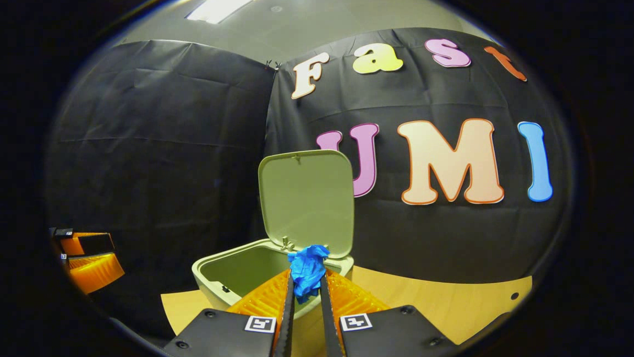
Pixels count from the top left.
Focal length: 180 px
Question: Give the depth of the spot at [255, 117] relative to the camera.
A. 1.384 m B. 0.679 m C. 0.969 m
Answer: C.

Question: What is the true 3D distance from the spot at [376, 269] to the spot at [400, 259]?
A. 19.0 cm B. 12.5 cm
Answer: B.

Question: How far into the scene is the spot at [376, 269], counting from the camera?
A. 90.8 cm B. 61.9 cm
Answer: B.

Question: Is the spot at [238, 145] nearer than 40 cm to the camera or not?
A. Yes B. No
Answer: B.

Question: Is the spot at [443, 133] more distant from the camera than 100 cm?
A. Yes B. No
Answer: B.

